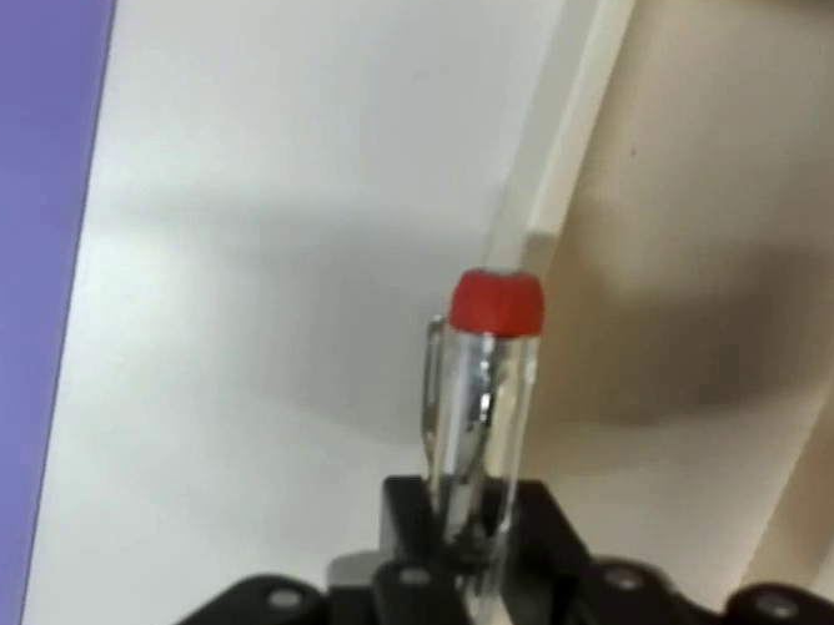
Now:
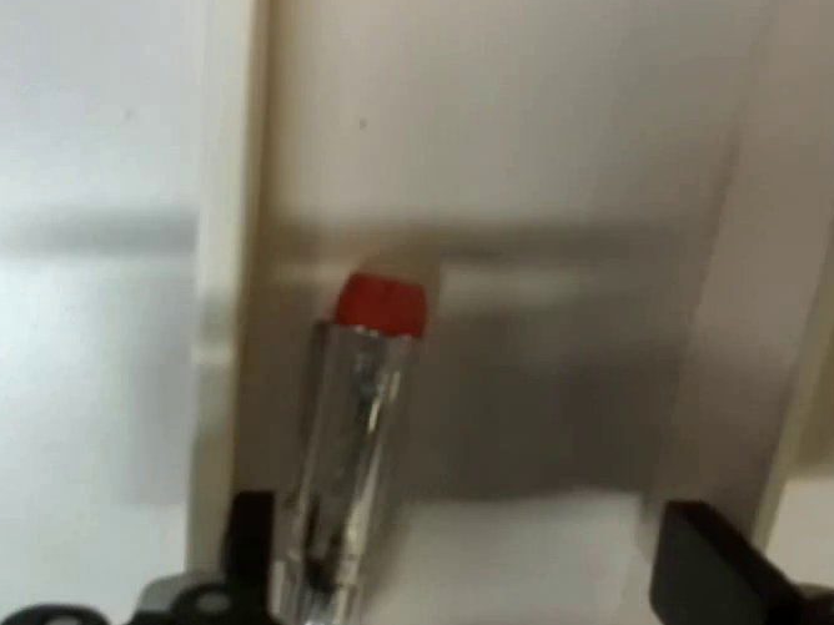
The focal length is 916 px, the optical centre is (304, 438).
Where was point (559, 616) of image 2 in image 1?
hidden
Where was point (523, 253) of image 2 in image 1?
[692, 251]
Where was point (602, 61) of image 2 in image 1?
[791, 109]
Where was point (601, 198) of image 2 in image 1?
[763, 219]
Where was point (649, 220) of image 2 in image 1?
[796, 245]
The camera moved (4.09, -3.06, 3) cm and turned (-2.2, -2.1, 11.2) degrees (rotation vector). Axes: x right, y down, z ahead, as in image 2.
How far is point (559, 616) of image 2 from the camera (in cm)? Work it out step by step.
In image 1: hidden, so can't triangulate
Depth: about 19.1 cm
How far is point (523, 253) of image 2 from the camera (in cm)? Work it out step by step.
In image 1: (692, 251)
Lens distortion: small
Without the rotation = (692, 251) rotated by (2.2, 2.1, -11.2) degrees = (688, 134)
Shift in x = 688 - 523 = 165 px
Pixels from centre = 688 - 304 = 384 px
Depth = (focal length * move right - pixels from centre * move ahead) / shift = (916 * 4.09 - 384 * 3) / 165 = (3746.44 - 1152) / 165 = 2594.44 / 165 = 15.7 cm
